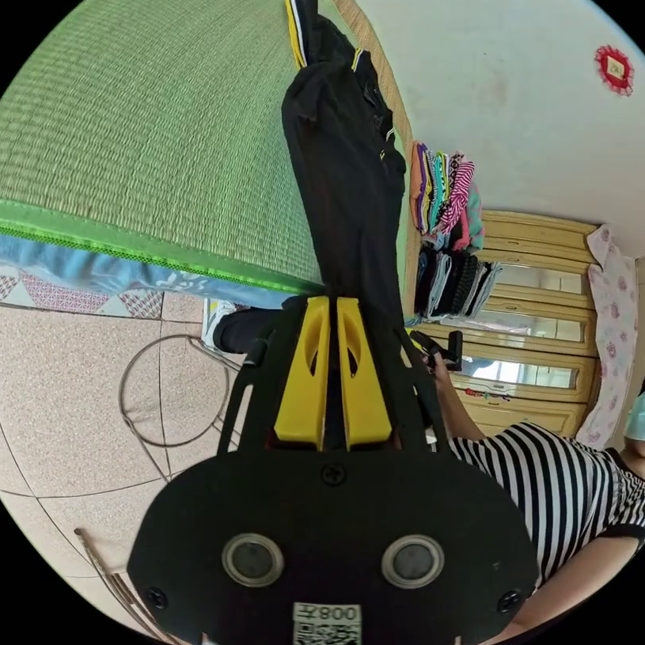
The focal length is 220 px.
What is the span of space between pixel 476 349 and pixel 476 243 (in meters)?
0.787

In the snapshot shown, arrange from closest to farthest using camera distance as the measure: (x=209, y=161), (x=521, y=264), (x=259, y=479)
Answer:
(x=259, y=479)
(x=209, y=161)
(x=521, y=264)

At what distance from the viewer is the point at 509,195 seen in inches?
42.44

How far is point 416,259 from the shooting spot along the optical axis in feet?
3.653

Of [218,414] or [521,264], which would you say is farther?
[521,264]

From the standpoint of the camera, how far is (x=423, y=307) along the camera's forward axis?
1.189m

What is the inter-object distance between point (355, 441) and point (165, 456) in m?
0.993

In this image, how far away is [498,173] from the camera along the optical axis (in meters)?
0.899

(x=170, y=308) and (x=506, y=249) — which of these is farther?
(x=506, y=249)

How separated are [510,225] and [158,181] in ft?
6.541

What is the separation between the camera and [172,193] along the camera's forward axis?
138mm

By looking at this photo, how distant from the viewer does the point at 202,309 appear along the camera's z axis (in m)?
0.739

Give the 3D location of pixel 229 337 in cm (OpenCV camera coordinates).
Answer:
(-28.3, 4.7, 64.5)

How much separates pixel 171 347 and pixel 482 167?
179.0 centimetres

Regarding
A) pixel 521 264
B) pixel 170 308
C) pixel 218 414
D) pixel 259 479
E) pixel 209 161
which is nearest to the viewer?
pixel 259 479

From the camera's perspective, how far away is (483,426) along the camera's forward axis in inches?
53.03

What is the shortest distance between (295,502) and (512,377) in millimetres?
1903

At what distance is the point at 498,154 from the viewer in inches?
29.04

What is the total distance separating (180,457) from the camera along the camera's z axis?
71.2cm

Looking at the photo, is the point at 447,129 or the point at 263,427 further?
the point at 447,129

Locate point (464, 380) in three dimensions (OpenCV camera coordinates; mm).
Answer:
(1064, 452, 1441)

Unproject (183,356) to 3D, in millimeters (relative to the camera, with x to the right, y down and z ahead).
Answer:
(-495, 126, 704)

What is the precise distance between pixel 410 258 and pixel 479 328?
0.913 meters
